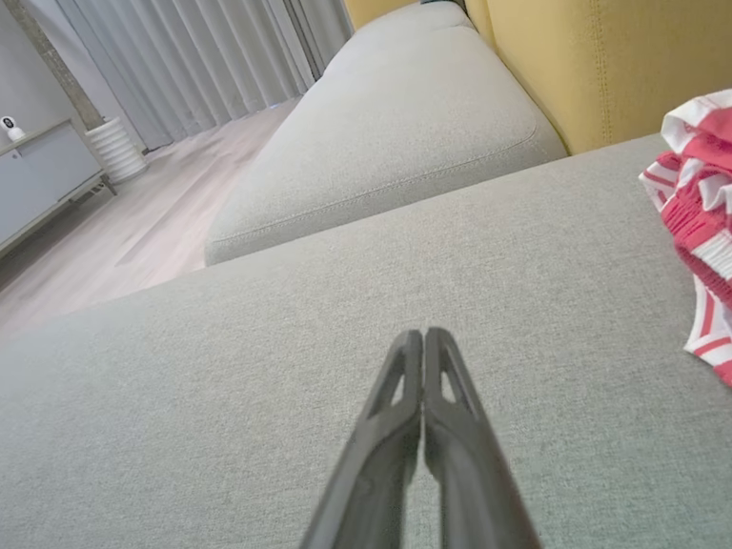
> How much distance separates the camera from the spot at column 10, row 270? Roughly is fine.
Close to 258cm.
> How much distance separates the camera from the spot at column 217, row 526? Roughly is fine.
Close to 23cm.
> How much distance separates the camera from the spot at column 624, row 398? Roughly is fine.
Close to 20cm.
